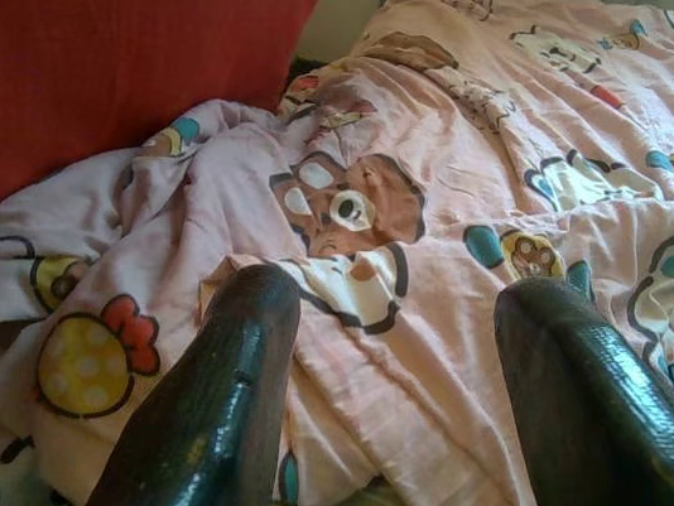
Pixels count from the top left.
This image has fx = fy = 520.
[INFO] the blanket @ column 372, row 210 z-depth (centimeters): 54.7
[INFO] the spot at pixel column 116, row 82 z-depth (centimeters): 42.5
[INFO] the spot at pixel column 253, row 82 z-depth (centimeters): 67.6
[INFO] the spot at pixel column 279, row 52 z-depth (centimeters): 68.4
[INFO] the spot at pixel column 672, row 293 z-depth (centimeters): 47.6
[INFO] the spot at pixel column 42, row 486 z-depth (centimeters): 34.1
